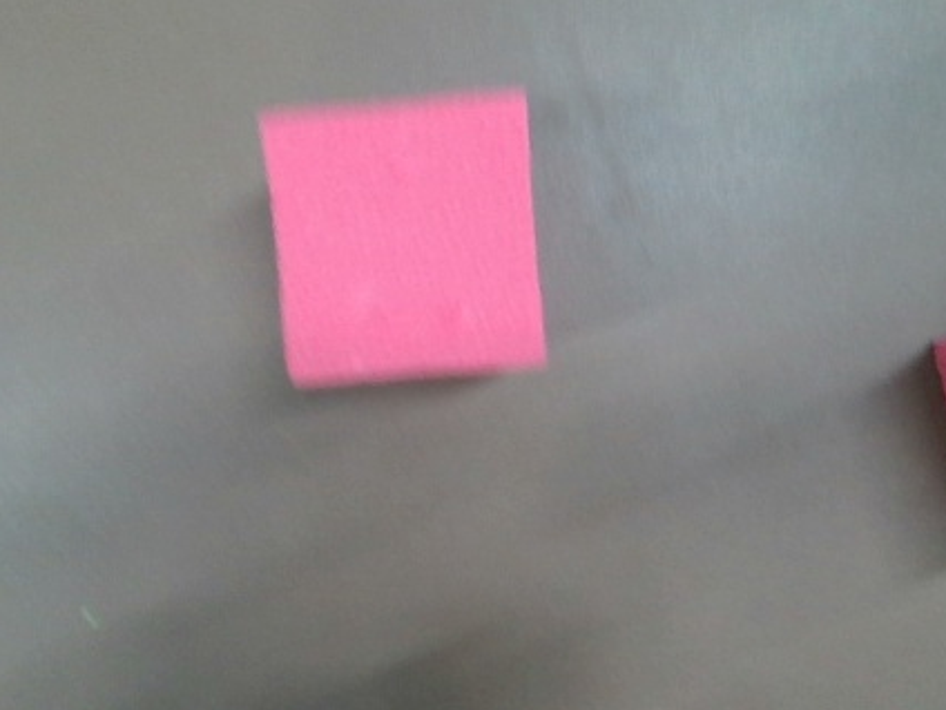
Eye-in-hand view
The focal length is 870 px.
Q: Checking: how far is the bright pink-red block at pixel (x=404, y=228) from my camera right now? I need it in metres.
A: about 0.193 metres
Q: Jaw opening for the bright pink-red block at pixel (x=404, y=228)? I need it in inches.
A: about 2.2 inches
